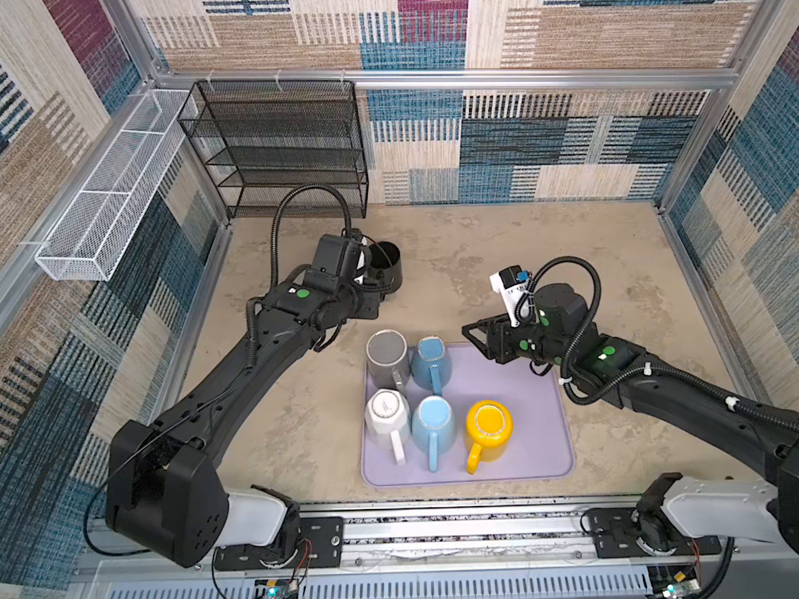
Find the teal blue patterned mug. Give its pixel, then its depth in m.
(431, 366), 0.848 m
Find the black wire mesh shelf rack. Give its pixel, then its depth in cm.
(272, 148), 112.2 cm
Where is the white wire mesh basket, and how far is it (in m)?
(104, 212), 0.958 m
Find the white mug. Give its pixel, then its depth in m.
(387, 418), 0.769 m
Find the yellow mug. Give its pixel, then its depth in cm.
(490, 424), 77.1 cm
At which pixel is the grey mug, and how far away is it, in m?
(386, 352), 0.846 m
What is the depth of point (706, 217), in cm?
110.1
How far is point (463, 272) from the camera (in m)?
1.099
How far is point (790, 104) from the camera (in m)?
0.833
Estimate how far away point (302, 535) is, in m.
0.751
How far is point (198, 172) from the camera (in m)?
1.129
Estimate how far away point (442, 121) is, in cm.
108.0
